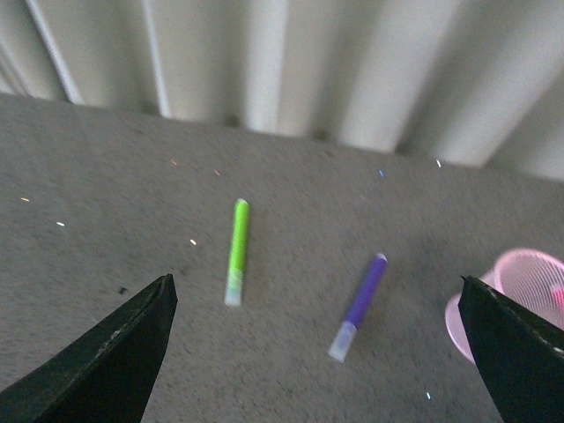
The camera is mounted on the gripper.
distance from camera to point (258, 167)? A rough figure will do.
49 cm, roughly.

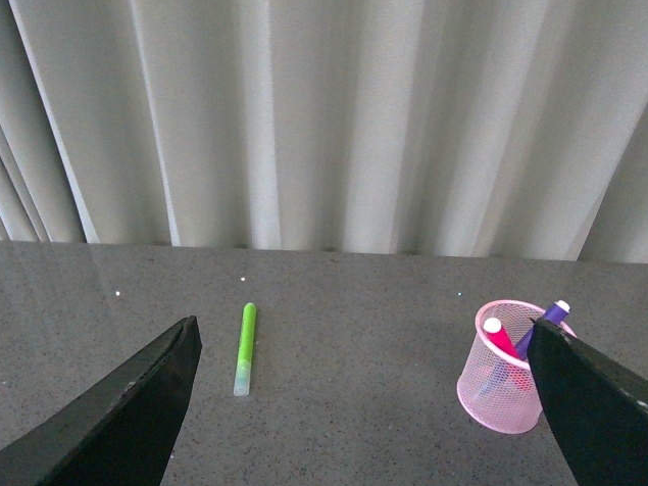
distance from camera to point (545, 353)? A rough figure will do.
9 cm, roughly.

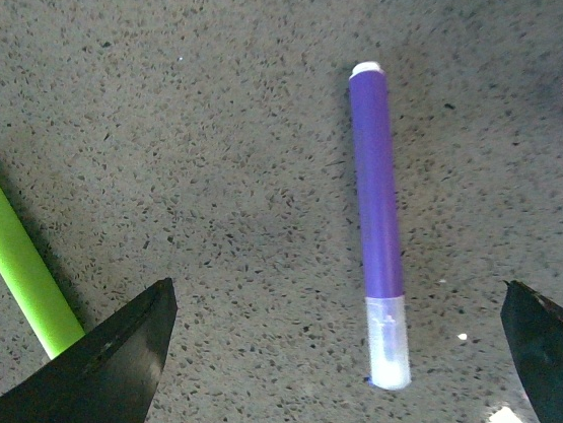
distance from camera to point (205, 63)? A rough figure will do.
18 cm, roughly.

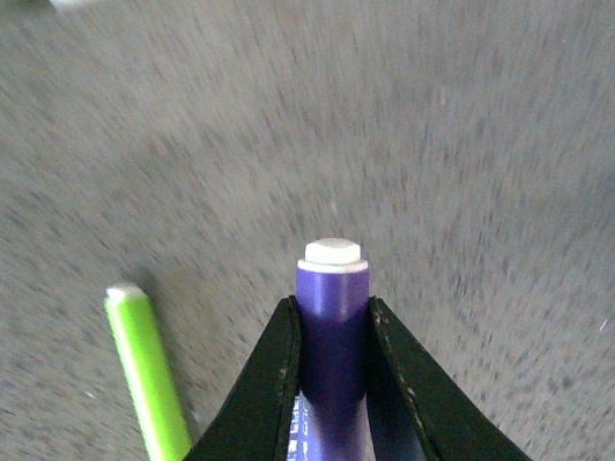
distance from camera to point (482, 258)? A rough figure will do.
20 cm, roughly.

